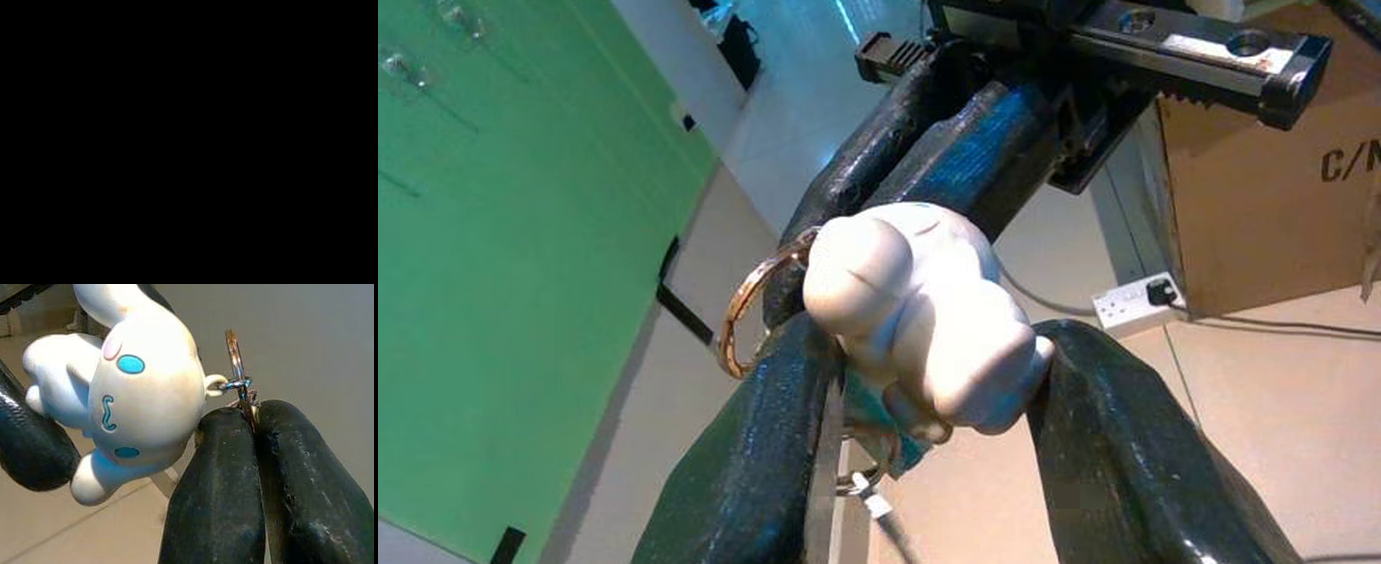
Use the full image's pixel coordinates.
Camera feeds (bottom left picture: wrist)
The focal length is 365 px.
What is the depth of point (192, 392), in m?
0.086
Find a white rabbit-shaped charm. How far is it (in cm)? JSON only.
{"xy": [129, 392], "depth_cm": 8.1}
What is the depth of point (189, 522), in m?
0.059
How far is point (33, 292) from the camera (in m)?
0.142
